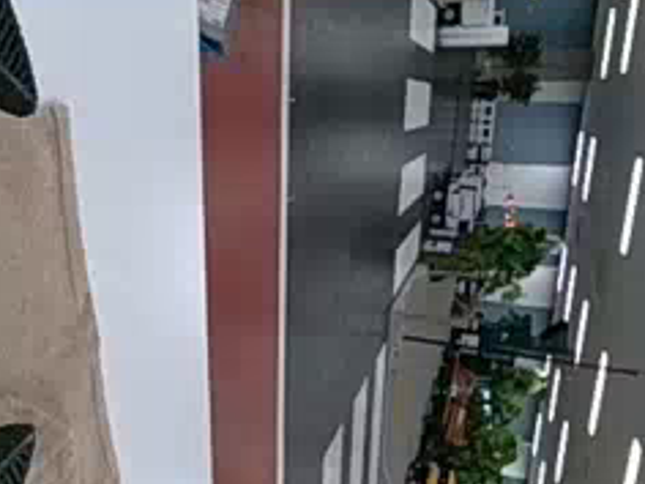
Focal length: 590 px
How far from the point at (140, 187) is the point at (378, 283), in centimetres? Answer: 566.1 centimetres
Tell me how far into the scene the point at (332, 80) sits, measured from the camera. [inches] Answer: 152.6 inches
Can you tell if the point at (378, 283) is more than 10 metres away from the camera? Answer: nope
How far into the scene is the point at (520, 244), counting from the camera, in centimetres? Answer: 941.1 centimetres
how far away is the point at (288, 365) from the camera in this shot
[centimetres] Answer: 358.2 centimetres
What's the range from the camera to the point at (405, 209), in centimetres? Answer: 719.6 centimetres
